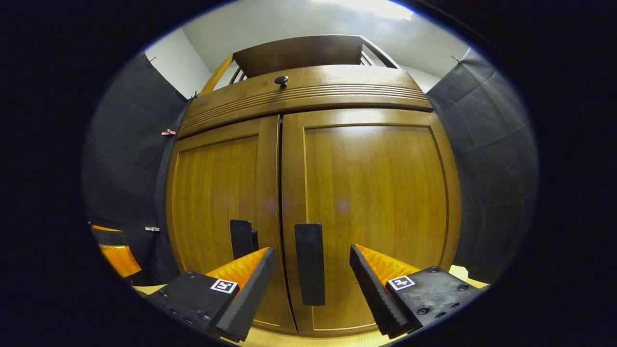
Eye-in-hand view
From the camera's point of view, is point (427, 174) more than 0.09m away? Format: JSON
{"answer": true}
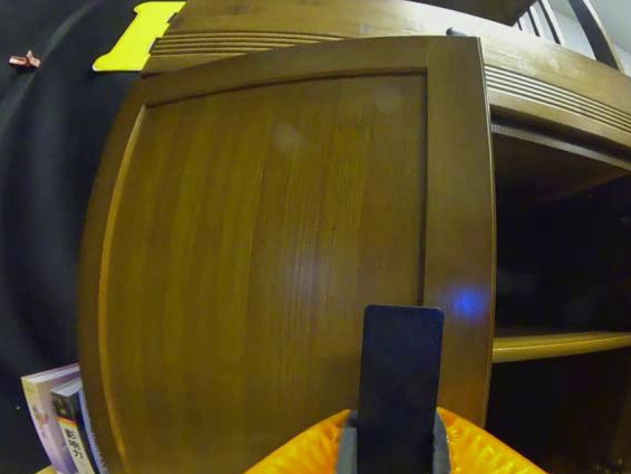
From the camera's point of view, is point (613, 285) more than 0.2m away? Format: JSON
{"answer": true}
